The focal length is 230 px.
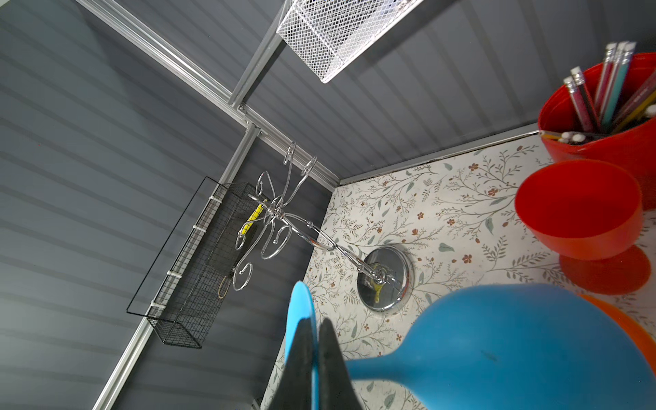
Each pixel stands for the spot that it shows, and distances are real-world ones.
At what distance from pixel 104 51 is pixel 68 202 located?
367 mm

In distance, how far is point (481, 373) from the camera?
103 millimetres

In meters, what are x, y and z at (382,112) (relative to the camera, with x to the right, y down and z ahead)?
(0.168, -0.207, 0.582)

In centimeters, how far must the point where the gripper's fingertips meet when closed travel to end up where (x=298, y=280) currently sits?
77.6

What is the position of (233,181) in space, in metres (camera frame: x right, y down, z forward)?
(-0.264, -0.054, 0.735)

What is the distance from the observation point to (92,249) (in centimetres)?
53.6

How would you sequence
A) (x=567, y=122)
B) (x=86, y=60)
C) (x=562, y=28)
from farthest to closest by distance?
(x=86, y=60) → (x=562, y=28) → (x=567, y=122)

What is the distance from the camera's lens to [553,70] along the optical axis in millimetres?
380

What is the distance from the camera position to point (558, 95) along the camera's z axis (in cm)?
29.0

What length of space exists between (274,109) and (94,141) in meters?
0.46

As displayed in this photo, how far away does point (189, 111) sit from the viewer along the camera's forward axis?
2.253ft

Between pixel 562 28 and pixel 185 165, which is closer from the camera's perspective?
pixel 562 28

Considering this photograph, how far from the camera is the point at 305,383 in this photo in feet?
0.20

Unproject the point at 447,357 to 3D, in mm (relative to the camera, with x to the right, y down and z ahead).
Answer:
(63, 71, 111)

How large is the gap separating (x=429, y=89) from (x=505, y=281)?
365 millimetres

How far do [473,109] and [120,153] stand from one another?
840 mm

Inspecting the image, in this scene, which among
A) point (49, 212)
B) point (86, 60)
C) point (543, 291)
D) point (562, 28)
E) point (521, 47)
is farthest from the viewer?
point (86, 60)

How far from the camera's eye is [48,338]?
484 mm

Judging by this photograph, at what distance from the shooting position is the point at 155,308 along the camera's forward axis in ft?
1.88

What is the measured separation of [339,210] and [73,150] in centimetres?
72.2

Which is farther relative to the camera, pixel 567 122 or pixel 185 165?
pixel 185 165

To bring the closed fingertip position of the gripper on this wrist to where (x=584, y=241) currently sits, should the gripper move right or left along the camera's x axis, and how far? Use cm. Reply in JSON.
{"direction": "right", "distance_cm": 23.9}

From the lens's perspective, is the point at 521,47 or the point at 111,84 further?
the point at 111,84

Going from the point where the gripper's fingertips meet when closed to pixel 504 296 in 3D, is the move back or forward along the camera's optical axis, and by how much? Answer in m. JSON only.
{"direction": "forward", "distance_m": 0.029}

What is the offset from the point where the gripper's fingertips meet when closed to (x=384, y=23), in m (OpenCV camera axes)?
(0.087, -0.257, 0.193)

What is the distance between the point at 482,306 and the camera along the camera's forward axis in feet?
0.40

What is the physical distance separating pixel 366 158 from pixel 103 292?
2.558 feet
